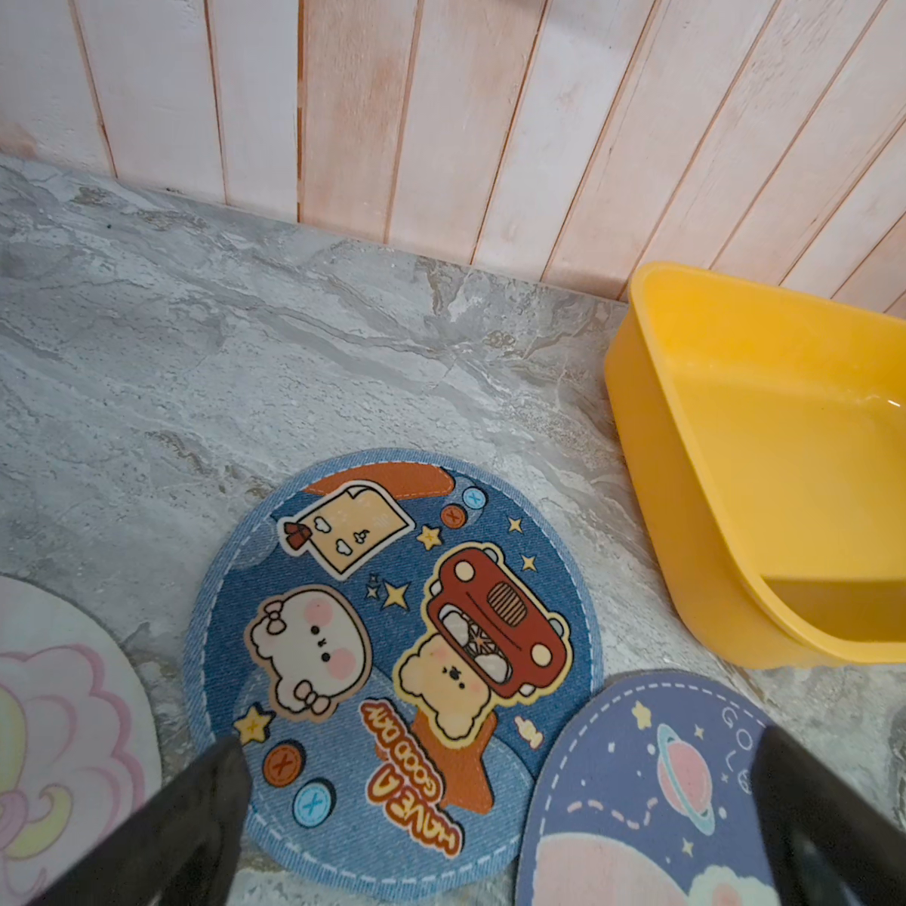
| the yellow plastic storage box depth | 39.0 cm |
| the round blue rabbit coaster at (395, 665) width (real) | 16.0 cm |
